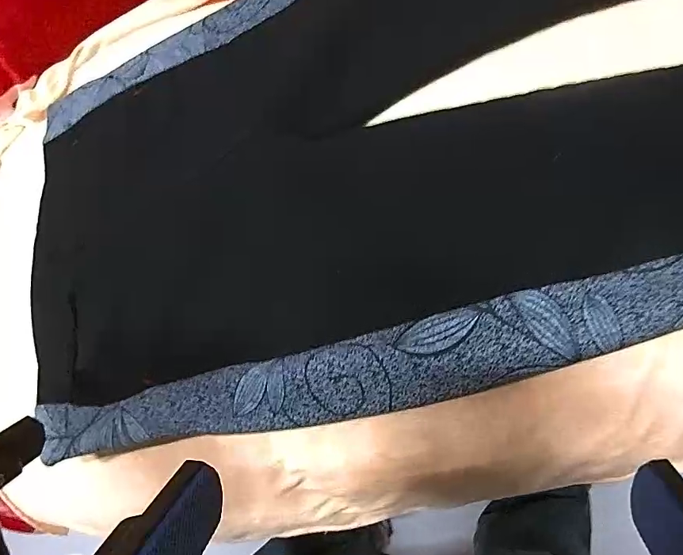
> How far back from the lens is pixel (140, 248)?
About 13.5 inches from the camera.
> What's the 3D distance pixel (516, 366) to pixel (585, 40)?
The distance is about 8.2 inches.
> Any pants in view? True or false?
True.
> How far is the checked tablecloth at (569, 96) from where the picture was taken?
I don't see any checked tablecloth in this image.
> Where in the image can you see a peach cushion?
(516, 460)
